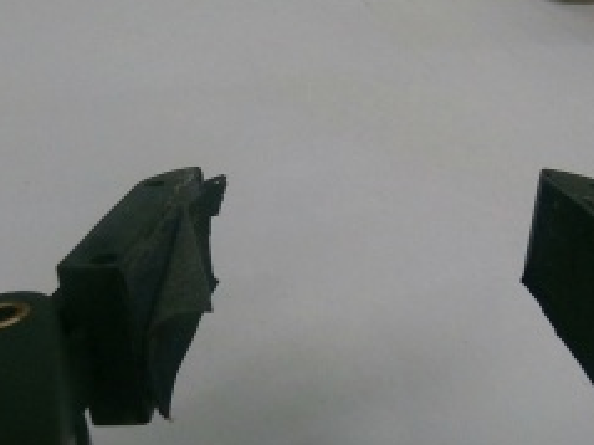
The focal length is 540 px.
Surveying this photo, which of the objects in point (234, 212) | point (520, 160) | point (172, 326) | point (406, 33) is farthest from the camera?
point (406, 33)

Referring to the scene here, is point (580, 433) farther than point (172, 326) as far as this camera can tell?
Yes

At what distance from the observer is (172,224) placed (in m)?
0.091

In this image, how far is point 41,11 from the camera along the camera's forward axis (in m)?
0.260

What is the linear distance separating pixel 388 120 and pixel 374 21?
0.091m

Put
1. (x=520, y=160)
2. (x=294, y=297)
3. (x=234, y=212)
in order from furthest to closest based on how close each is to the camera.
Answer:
(x=520, y=160), (x=234, y=212), (x=294, y=297)

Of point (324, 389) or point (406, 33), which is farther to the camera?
point (406, 33)

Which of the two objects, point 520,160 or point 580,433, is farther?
point 520,160

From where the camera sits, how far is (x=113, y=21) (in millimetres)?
263

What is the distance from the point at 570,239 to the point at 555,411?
7.6 cm

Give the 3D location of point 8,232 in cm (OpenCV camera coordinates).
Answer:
(-8.6, 0.3, 16.9)

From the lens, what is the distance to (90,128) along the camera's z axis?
20.7 centimetres

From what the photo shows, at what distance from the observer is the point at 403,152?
0.714ft

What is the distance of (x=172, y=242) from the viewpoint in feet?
0.299

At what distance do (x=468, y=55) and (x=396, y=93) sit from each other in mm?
64

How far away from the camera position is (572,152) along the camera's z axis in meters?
0.233

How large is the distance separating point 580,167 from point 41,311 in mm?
221

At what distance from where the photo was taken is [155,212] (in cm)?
9.0

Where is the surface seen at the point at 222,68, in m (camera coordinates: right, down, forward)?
(-0.032, -0.068, 0.245)

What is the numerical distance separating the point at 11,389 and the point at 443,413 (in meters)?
0.111

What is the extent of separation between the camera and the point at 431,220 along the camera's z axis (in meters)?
0.192

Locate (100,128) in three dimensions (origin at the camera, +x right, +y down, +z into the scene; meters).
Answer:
(-0.072, -0.035, 0.208)
